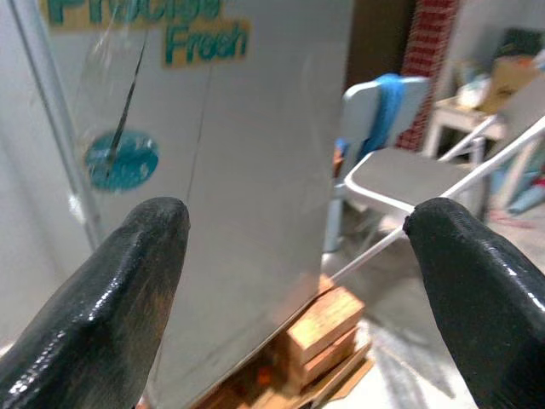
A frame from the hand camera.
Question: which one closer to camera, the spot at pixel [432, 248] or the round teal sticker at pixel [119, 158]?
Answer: spot at pixel [432, 248]

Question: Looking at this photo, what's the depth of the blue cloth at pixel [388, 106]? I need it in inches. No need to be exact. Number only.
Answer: 41

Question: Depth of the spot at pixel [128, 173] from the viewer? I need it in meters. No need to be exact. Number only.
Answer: 0.34

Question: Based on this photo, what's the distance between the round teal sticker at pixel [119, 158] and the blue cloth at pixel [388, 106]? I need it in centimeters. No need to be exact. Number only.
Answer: 89

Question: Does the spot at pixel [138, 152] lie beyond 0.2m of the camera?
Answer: yes

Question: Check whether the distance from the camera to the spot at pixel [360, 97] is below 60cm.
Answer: no

